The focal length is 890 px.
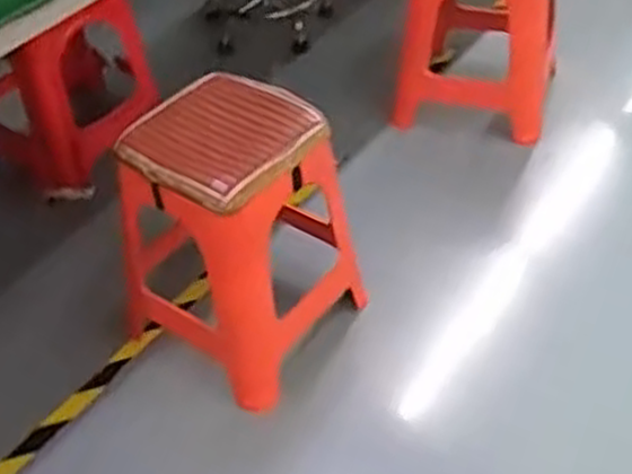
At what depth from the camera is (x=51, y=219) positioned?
2050 millimetres

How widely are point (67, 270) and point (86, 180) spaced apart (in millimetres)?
293

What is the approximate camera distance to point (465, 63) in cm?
267.4

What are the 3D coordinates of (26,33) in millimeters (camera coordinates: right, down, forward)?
(-438, -308, 1333)

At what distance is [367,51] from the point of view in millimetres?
2692

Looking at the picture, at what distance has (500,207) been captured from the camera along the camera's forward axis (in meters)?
2.39

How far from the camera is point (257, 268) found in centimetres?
157.6

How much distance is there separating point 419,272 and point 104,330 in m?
0.89

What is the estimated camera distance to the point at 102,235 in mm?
1927

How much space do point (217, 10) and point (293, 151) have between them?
140.4 cm

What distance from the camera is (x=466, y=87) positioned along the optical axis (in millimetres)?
2284

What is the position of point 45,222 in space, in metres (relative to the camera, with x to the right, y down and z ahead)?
(-0.625, -0.033, 2.041)

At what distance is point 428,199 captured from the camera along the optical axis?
2383 mm

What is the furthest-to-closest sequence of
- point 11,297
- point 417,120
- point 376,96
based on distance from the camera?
point 376,96 > point 417,120 > point 11,297

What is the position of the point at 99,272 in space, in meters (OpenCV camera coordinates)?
(-0.471, 0.077, 1.922)

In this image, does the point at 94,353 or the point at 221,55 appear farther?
the point at 221,55

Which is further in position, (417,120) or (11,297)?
(417,120)

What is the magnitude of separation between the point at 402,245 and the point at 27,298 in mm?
1004

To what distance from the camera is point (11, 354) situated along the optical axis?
6.138 ft

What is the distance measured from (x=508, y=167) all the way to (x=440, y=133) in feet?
0.67

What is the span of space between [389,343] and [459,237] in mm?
350

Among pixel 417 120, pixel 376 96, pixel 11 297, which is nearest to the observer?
pixel 11 297

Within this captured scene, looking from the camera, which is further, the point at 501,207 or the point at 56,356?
the point at 501,207
